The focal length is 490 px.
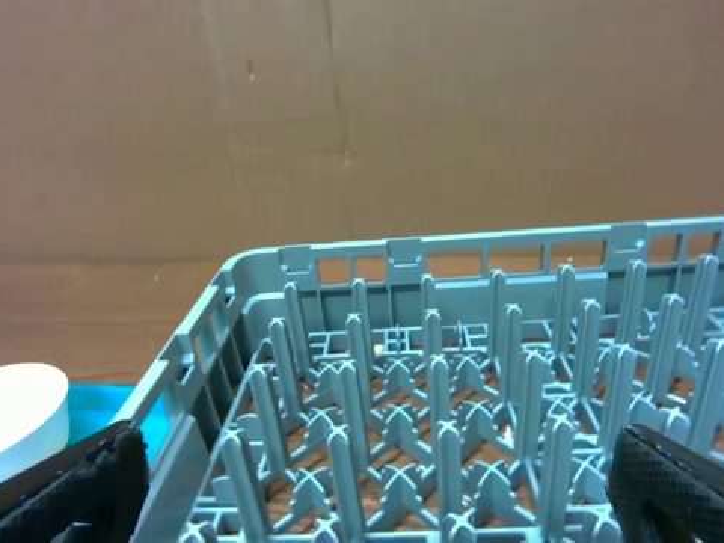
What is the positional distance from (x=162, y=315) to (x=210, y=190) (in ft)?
0.605

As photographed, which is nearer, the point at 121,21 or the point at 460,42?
the point at 460,42

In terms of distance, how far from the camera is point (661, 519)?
0.078 meters

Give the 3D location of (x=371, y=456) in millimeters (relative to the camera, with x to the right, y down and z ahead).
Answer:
(7, 121, 320)

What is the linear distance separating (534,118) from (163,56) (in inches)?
17.37

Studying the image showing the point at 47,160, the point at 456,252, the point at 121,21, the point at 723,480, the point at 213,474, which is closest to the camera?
the point at 723,480

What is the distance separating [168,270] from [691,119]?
0.663 m

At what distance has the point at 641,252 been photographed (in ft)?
1.338

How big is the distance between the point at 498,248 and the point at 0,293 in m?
0.655

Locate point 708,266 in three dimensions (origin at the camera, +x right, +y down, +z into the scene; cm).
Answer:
(27.2, -0.4, 37.2)

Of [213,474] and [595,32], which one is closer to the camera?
[213,474]

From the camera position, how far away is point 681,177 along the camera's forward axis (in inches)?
21.09

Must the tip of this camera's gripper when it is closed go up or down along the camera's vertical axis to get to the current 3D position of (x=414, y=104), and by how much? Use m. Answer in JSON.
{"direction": "up", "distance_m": 0.225}

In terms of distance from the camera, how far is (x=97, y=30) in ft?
1.936

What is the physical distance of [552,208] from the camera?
57.8 centimetres

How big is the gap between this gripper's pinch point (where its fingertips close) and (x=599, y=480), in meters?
0.233

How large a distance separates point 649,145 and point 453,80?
0.751ft

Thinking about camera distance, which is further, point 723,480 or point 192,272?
point 192,272

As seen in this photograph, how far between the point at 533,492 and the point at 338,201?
426mm

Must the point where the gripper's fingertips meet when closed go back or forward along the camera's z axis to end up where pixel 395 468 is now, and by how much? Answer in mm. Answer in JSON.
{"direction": "forward", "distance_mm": 208}

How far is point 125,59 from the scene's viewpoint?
1.962 feet

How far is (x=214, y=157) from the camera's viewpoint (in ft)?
2.072

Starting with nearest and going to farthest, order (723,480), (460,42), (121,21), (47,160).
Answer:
(723,480)
(460,42)
(121,21)
(47,160)

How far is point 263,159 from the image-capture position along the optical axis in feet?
2.035

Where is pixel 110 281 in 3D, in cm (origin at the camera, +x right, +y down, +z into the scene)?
(-33.8, 1.3, 66.8)

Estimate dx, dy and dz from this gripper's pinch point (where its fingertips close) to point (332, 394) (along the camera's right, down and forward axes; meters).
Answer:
(-0.025, 0.062, 0.291)

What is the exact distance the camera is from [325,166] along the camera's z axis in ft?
2.000
